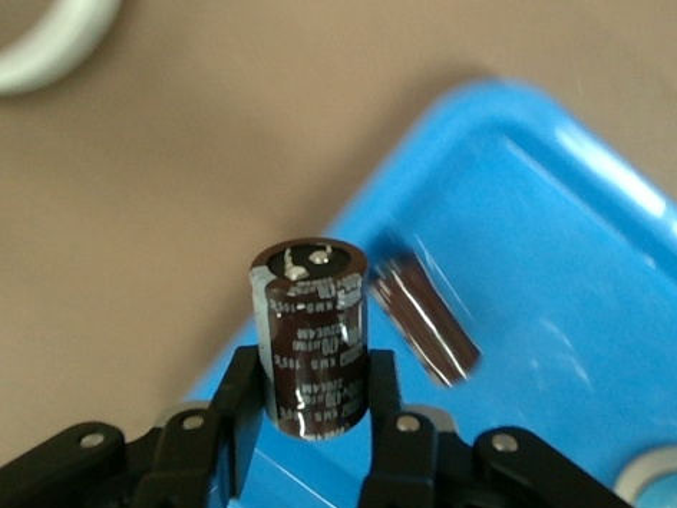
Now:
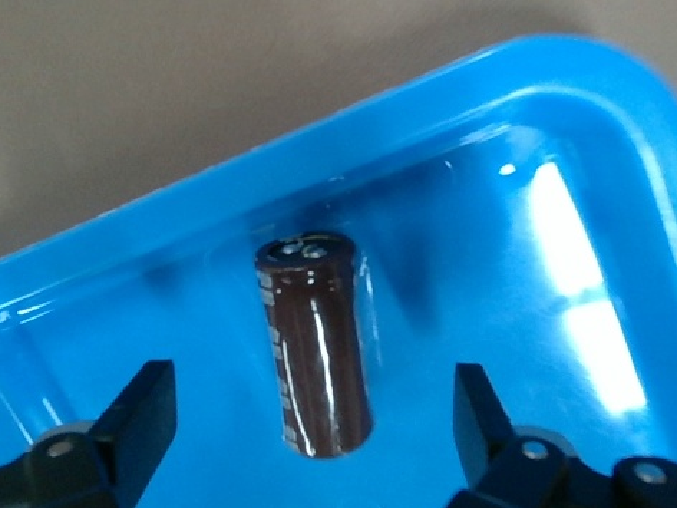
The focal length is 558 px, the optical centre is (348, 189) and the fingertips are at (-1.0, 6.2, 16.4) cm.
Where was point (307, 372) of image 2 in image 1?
[425, 335]
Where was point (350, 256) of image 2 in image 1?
[416, 261]
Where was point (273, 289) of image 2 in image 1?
[384, 296]
